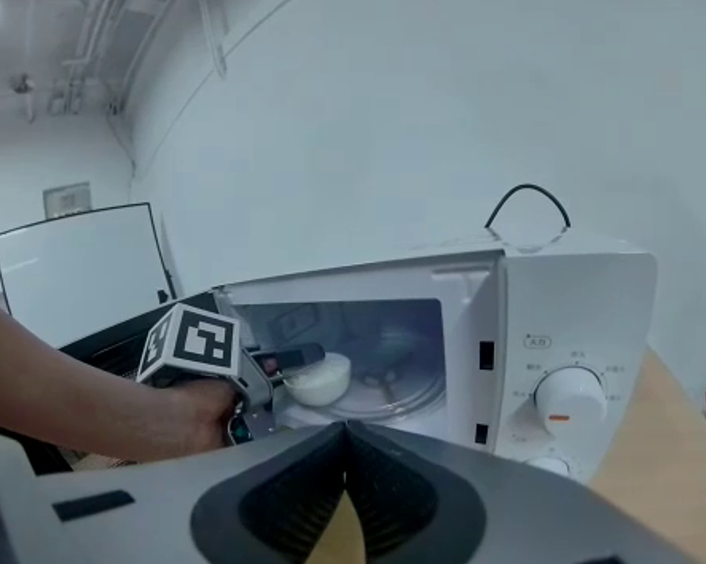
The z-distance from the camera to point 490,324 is 14.2 cm.
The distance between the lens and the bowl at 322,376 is 28.5 cm.
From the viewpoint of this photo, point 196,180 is 118.2 cm away.
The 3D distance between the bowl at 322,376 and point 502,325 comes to 22.6 cm.
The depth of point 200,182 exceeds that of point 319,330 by 67.8 cm.
